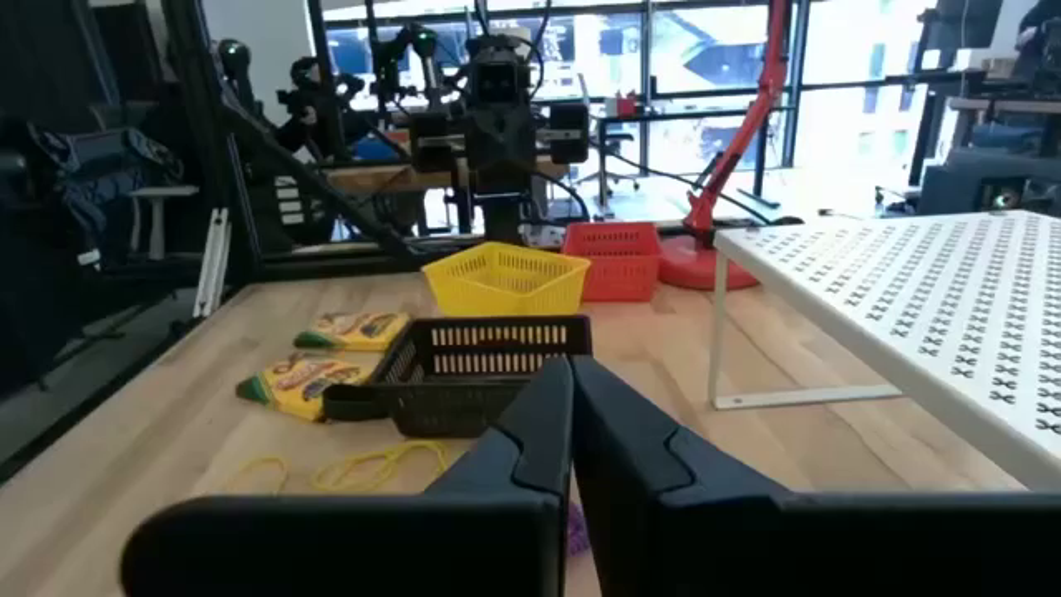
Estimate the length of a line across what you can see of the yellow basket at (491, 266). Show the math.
Real size ≈ 15.9 cm
Edges: (428, 279), (584, 279)
Apparent size = 584 - 428 = 156 px
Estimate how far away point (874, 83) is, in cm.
381.2
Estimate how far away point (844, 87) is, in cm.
391.7
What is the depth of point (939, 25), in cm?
329.5
